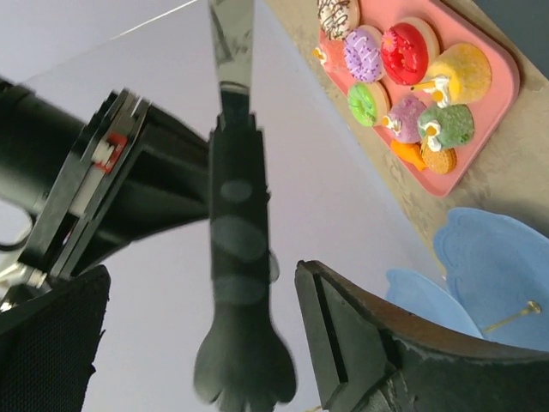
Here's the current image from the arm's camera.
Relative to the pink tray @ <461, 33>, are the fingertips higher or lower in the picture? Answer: lower
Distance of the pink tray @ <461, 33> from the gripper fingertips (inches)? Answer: 13.3 in
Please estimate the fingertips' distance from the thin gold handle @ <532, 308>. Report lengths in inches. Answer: 17.1 in
